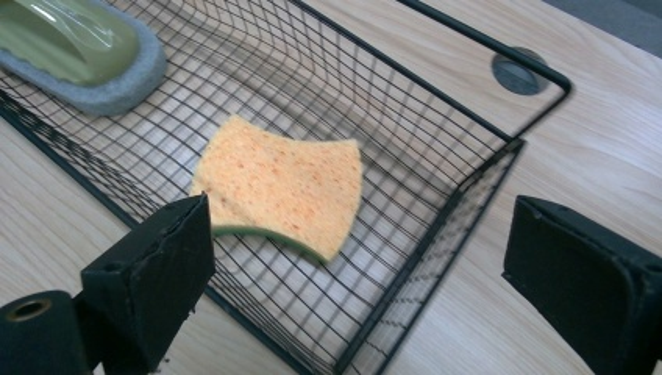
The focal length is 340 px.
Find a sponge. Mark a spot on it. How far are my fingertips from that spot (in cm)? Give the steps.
Where the fingertips would meet: pixel (357, 207), depth ~ 11.2 cm
Sponge: pixel (284, 183), depth ~ 20.2 cm
Ahead = object depth - fingertip depth = 20.2 - 11.2 = 9.0 cm
Right of the fingertips ~ -3.6 cm
Down from the fingertips ~ -0.9 cm
Total distance = sqrt(ahead**2 + right**2 + down**2) = sqrt(9.0**2 + (-3.6)**2 + (-0.9)**2) = 9.7 cm
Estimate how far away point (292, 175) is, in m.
0.204
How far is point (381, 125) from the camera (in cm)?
25.0
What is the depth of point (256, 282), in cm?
20.9
